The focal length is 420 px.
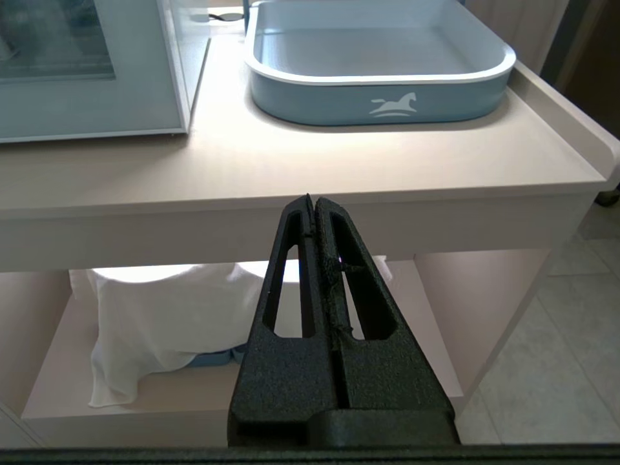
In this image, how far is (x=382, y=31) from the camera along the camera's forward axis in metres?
0.748

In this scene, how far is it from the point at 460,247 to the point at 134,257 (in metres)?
0.373

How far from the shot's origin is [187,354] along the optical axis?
29.81 inches

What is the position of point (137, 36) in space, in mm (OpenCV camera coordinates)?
(-172, -195, 404)

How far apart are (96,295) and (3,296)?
0.502ft

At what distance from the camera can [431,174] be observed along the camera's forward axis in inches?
17.57

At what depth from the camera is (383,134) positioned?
0.505m

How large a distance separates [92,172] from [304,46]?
420 mm

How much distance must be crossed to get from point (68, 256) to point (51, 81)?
0.616ft

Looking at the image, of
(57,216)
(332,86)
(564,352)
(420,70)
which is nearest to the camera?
(57,216)

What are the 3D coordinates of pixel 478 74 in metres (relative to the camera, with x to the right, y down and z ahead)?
(0.193, -0.182, 0.498)

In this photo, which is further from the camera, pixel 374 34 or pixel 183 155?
pixel 374 34

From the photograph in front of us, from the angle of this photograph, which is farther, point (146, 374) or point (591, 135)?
point (146, 374)

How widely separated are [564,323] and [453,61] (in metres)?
1.095

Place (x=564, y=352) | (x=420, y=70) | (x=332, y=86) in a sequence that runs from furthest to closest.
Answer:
(x=564, y=352) → (x=420, y=70) → (x=332, y=86)

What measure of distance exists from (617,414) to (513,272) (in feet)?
3.049

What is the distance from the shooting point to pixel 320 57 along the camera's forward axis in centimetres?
66.7

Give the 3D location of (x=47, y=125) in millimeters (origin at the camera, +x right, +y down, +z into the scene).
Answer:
(-298, -121, 453)

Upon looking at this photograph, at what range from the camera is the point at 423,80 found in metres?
0.486

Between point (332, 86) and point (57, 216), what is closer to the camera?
point (57, 216)

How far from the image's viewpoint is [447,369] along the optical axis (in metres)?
0.832

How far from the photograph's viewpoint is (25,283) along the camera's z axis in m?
0.752

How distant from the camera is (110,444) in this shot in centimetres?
78.8
